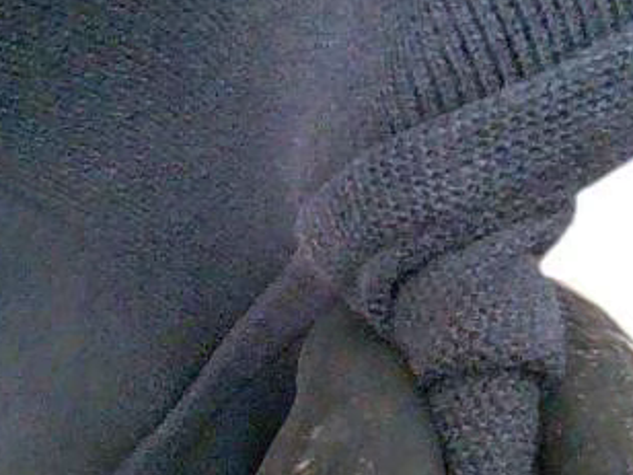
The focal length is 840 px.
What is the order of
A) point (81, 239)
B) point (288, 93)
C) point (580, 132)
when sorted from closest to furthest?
point (580, 132) < point (288, 93) < point (81, 239)

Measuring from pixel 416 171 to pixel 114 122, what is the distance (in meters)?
0.05

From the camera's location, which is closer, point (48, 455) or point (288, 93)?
point (288, 93)

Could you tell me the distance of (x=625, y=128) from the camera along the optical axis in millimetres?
66

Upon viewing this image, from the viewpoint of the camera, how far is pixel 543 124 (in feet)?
0.22

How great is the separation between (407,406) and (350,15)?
37mm

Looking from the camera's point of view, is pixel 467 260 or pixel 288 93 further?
pixel 288 93

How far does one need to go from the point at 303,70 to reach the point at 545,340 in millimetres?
38

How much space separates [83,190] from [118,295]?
0.052 feet

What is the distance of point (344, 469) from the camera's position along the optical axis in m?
0.06

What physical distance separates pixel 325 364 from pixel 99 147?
0.05 meters

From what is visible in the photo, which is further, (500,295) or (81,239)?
(81,239)

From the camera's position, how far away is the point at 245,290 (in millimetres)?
107

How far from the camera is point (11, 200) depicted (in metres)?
0.11

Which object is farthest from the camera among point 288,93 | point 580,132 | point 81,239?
point 81,239

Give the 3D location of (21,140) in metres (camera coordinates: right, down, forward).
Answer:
(-0.036, -0.012, 0.103)

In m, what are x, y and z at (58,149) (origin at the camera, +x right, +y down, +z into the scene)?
(-0.032, -0.011, 0.104)

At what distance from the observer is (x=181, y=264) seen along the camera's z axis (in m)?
0.11

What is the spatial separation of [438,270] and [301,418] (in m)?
0.02

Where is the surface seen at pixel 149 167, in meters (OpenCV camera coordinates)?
(-0.021, -0.008, 0.103)

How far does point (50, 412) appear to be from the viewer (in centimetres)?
12.8

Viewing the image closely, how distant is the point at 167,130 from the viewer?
0.327 ft

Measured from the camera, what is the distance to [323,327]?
80 mm
